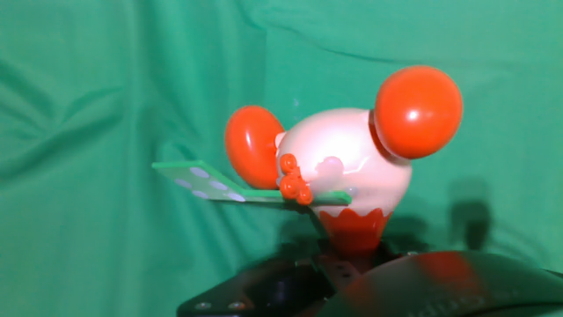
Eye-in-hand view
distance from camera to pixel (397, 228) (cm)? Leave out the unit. 26.4
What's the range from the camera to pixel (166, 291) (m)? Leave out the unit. 0.268
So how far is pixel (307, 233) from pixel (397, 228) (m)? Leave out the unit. 0.060
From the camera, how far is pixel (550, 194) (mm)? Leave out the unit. 262
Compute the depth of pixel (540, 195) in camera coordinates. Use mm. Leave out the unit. 262
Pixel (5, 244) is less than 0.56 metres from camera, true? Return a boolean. True
